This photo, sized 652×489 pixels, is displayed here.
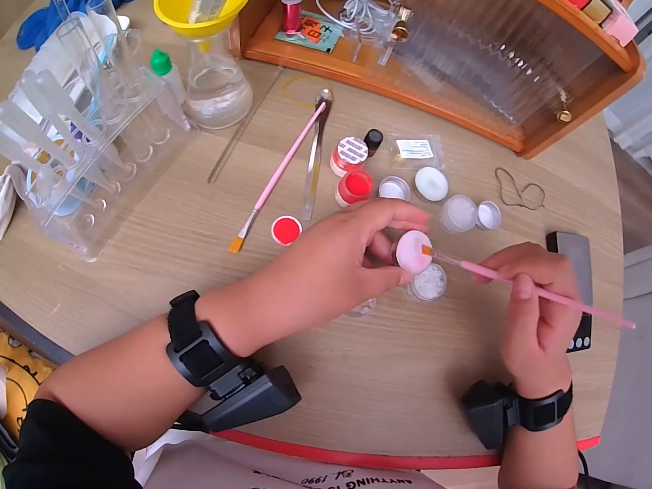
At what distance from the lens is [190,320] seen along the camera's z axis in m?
0.182

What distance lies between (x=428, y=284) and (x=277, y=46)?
28.3cm

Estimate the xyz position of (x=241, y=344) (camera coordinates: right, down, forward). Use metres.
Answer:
(-0.052, 0.061, 0.185)

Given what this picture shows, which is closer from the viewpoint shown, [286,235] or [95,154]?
[95,154]

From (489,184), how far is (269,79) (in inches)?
10.11

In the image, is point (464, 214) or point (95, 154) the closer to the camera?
point (95, 154)

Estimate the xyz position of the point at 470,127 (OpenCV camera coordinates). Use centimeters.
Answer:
(15.4, -12.4, 30.1)

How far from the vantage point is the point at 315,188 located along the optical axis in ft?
0.912

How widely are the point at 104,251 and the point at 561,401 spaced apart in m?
0.409

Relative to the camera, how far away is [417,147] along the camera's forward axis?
30.0 centimetres

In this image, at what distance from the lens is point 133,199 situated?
24.9 cm

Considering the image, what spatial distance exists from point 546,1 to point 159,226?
35.4cm

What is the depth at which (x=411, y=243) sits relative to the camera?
244 millimetres

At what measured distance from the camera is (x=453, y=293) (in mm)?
276

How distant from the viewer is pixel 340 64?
0.960 ft

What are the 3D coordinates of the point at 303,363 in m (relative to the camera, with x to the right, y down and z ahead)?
(-0.019, 0.096, 0.246)

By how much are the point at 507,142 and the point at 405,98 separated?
0.130 metres

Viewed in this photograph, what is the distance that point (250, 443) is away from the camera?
226 mm

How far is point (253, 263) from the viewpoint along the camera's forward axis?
0.844 feet

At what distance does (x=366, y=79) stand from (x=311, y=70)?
0.195 ft
